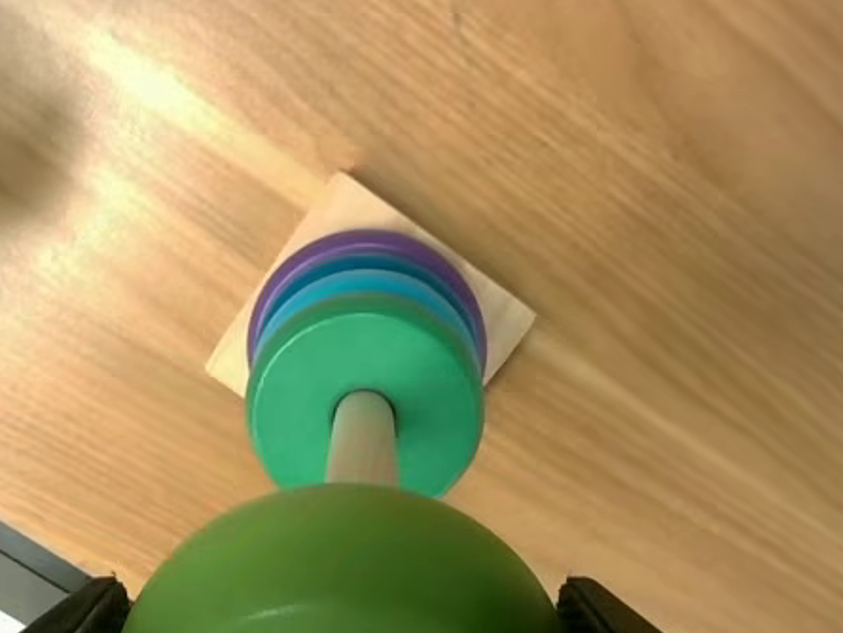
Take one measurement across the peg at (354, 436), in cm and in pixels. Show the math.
Physical span ≈ 1.4 cm
Edge pixels: (332, 435), (394, 440)
Span in pixels = √((394 − 332)² + (440 − 435)²) = 62 px
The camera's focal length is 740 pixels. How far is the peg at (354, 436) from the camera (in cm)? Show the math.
Distance from the camera = focal length × physical span / span in pixels = 740 × 1.4 / 62 = 16.7 cm
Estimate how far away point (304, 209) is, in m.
0.26
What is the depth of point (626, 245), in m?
0.26
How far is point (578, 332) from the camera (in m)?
0.27
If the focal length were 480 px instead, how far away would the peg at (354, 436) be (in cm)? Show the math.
Distance from the camera = focal length × physical span / span in pixels = 480 × 1.4 / 62 = 10.8 cm
